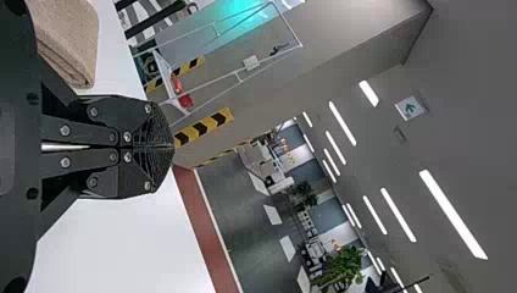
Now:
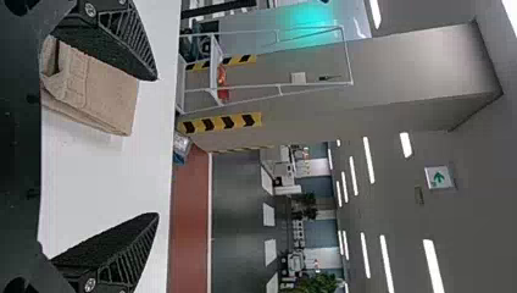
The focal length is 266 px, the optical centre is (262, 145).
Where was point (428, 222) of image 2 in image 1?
[417, 153]
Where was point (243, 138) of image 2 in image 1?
[221, 139]
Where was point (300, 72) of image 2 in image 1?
[250, 56]
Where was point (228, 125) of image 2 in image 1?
[202, 130]
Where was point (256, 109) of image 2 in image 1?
[221, 106]
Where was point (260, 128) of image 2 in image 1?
[233, 123]
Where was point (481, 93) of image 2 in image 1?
[414, 16]
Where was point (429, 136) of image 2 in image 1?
[387, 76]
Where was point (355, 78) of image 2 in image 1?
[302, 41]
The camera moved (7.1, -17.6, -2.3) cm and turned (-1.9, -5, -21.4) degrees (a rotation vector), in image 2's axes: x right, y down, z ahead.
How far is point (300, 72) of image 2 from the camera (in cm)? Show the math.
Match in image 1: (250, 56)
Lens distortion: small
Without the rotation = (250, 56) rotated by (1.9, 5, 21.4) degrees = (308, 52)
Parallax in y = 52 - 72 = -20 px
Pixels from centre = 52 - 145 = -93 px
Depth = (focal length * move down - pixels from centre * move ahead) / parallax = (266 * (-17.6) - (-93) * (-2.3)) / (-20) = (-4681.6 - 213.9) / (-20) = -4895.5 / (-20) = 244.8 cm
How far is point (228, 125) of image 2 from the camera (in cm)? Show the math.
Match in image 1: (202, 130)
Lens distortion: small
Without the rotation = (202, 130) rotated by (1.9, 5, 21.4) degrees = (236, 105)
Parallax in y = 105 - 125 = -20 px
Pixels from centre = 105 - 145 = -40 px
Depth = (focal length * move down - pixels from centre * move ahead) / parallax = (266 * (-17.6) - (-40) * (-2.3)) / (-20) = (-4681.6 - 92) / (-20) = -4773.6 / (-20) = 238.7 cm
